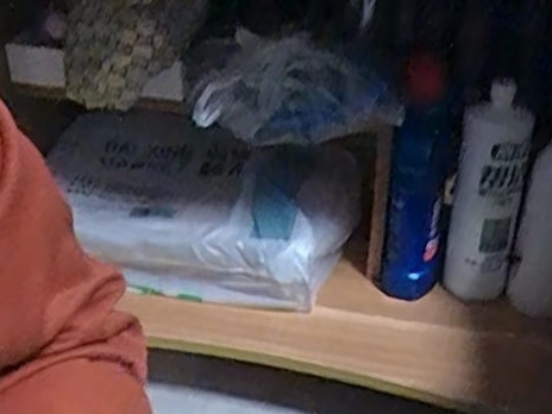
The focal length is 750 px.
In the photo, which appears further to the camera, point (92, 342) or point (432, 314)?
point (432, 314)

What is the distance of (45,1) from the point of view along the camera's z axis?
2.910 feet

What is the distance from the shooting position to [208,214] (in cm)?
91.9

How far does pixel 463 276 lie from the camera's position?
91.7cm

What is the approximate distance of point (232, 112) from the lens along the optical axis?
831 millimetres

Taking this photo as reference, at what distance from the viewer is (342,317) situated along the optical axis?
0.89m

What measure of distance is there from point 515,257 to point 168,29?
1.528ft

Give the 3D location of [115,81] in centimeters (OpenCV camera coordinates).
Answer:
(-17.5, -13.7, 82.2)

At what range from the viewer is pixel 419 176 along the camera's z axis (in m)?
0.85

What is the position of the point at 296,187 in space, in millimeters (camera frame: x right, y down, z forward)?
(28, -26, 1005)

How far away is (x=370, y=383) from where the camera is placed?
819 mm

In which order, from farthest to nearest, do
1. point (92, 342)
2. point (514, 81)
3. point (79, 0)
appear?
point (79, 0), point (514, 81), point (92, 342)

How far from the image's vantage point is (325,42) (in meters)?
0.79

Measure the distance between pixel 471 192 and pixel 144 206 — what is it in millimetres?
389

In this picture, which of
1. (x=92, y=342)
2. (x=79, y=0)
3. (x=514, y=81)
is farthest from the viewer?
(x=79, y=0)

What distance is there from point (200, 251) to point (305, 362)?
0.18 m

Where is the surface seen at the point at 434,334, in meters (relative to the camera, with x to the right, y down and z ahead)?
(0.182, 0.146, 0.861)

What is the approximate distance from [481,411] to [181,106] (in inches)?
18.54

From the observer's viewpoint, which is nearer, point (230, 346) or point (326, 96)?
point (326, 96)

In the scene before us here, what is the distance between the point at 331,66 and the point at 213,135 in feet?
0.90

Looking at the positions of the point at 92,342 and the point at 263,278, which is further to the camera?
the point at 263,278

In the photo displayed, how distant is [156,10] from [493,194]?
0.41 metres

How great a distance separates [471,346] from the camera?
838 mm
